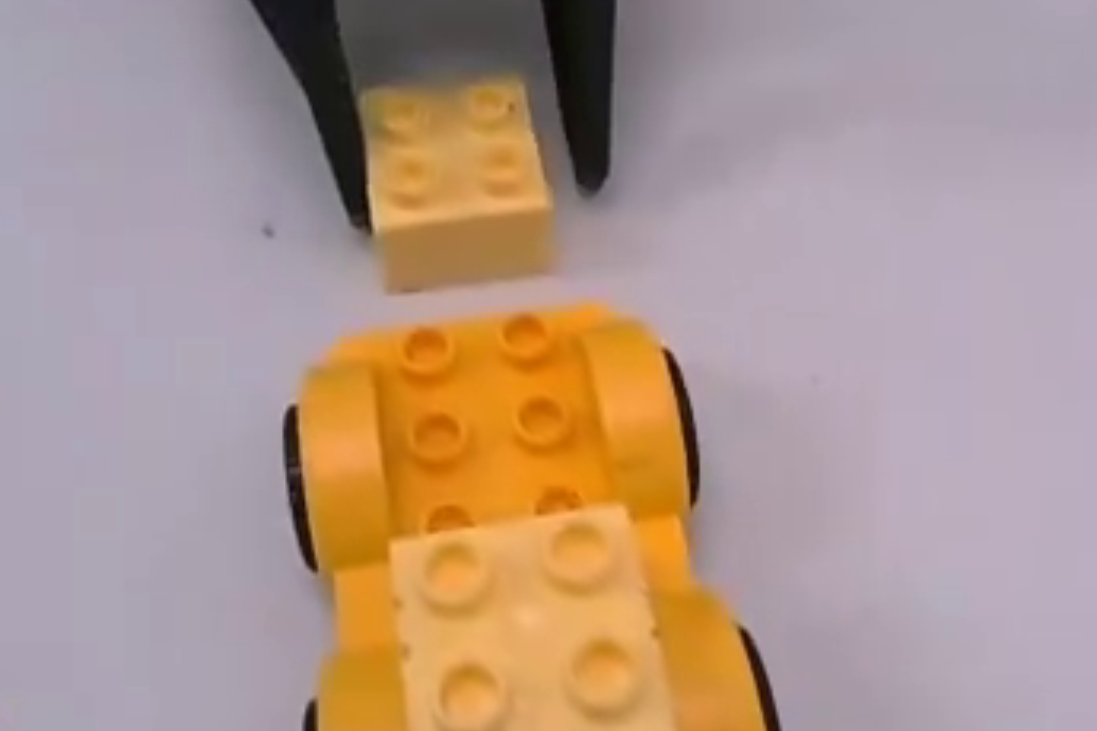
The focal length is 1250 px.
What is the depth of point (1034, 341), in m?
0.228
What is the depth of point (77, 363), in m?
0.225
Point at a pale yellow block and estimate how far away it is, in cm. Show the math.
Pixel: (459, 182)
Edge pixels: (446, 89), (470, 281)
Apparent size = √((470 - 446)² + (281 - 89)²) = 193 px
Real size ≈ 3.8 cm
Distance from the camera = focal length · real size / apparent size = 1250 · 3.8 / 193 = 24.6 cm
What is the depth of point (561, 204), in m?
0.249
